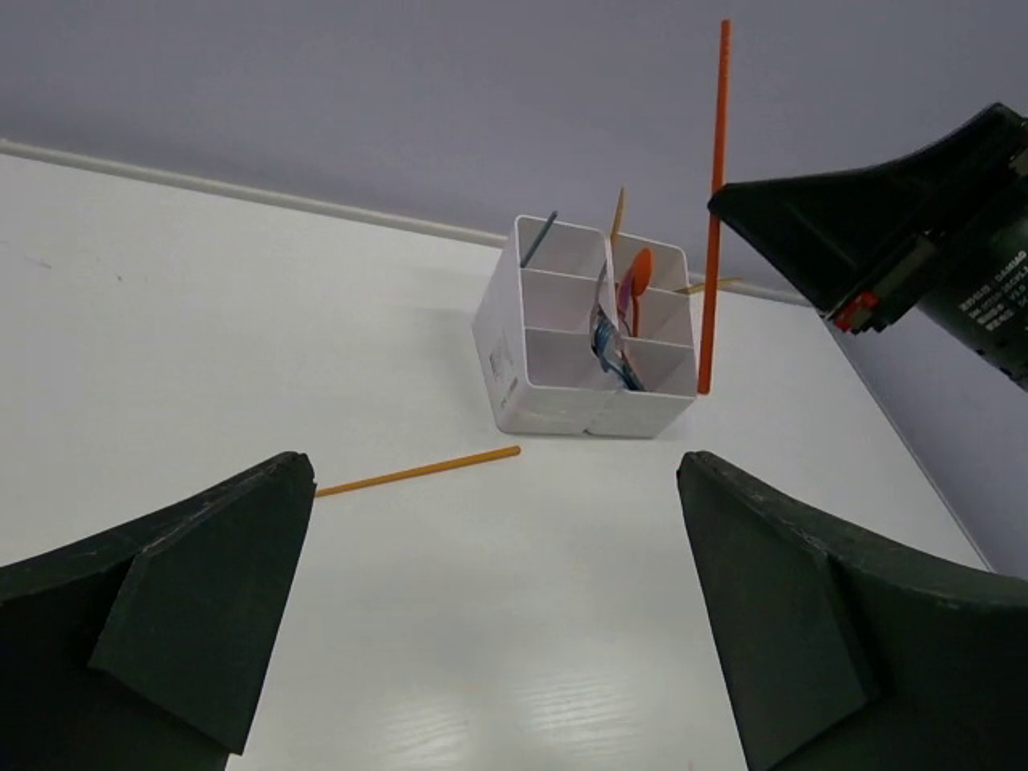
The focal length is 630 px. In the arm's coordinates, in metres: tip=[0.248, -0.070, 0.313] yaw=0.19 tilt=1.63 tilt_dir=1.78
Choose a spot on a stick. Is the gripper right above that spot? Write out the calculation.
Stick: at (511, 450)
Spot straight below the gripper: (312, 758)
Error right in the picture ~ 0.120 m
Error up in the picture ~ 0.251 m
Picture right, in the arm's axes = (cos(yaw), sin(yaw)) = (cos(0.19), sin(0.19)) = (0.982, 0.189)
Picture up, in the arm's axes = (-sin(yaw), cos(yaw)) = (-0.189, 0.982)
Move = error right * picture right + error up * picture up = 0.120 * (0.982, 0.189) + 0.251 * (-0.189, 0.982) = (0.070, 0.269) m
New position = tip + move = (0.248, -0.070) + (0.070, 0.269) = (0.318, 0.199) m
Distance to move = sqrt(0.070**2 + 0.269**2) = 0.278 m
Lined up (within 0.02 m)? 0.278 >= 0.02, so no
